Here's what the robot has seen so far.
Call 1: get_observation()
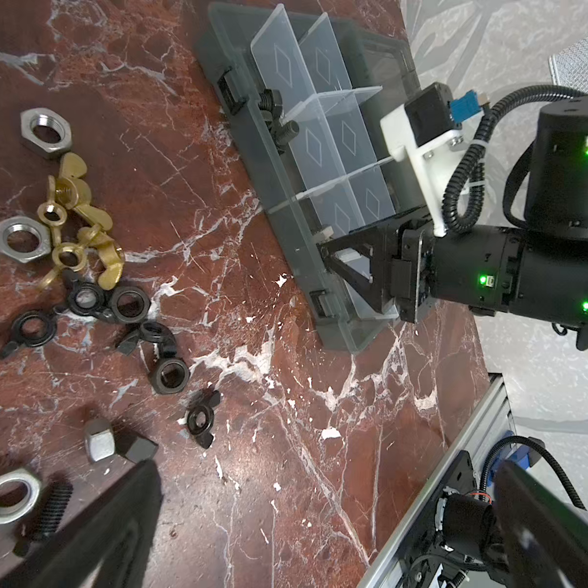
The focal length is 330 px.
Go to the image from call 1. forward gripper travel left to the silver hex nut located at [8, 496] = 55 mm
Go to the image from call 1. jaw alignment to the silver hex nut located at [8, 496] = left by 174 mm, then down by 86 mm
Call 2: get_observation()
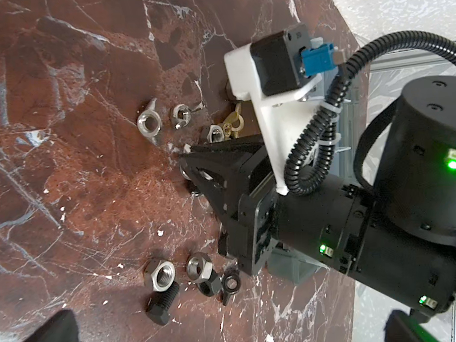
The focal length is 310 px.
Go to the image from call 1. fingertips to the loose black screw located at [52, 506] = left by 155 mm, then down by 96 mm, then forward by 56 mm
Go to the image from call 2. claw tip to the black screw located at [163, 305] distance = 189 mm
